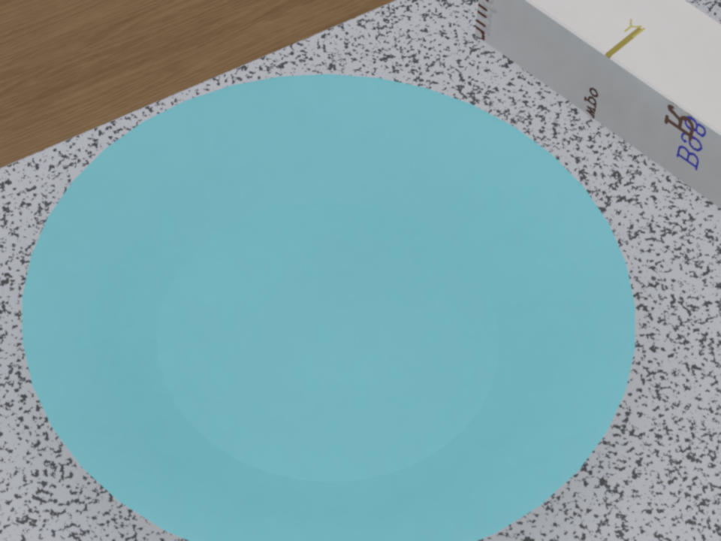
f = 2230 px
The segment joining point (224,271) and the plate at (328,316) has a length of 40 millimetres.
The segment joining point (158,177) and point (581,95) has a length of 160 millimetres.
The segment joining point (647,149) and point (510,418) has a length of 132 millimetres.
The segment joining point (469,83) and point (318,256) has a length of 102 millimetres.
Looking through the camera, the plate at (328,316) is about 754 millimetres away.
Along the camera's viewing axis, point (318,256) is 770 millimetres out.
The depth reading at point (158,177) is 774 millimetres.
